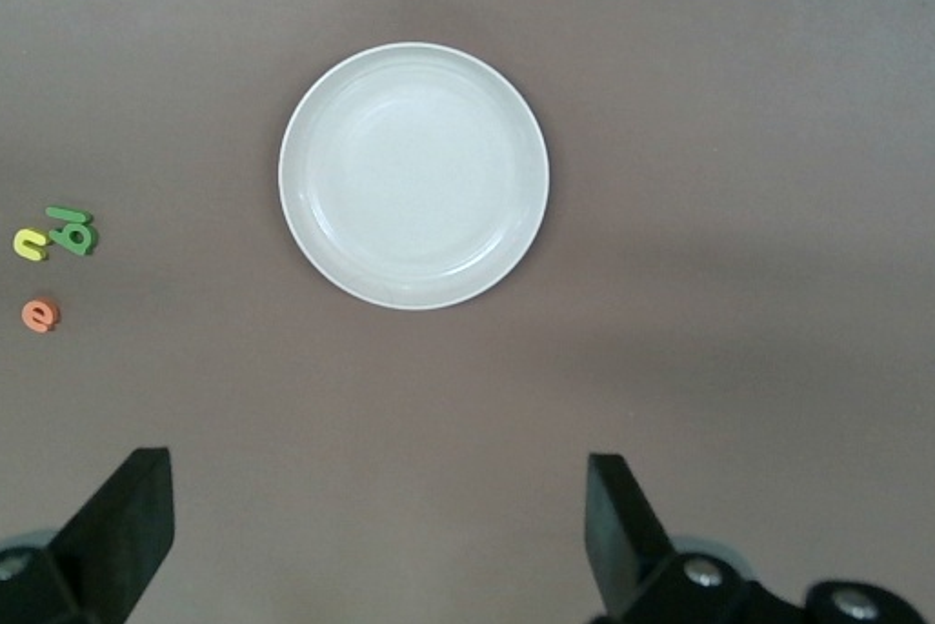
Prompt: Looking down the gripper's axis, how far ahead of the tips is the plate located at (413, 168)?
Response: 38.0 centimeters

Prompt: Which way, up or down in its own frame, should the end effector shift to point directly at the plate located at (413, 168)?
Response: up

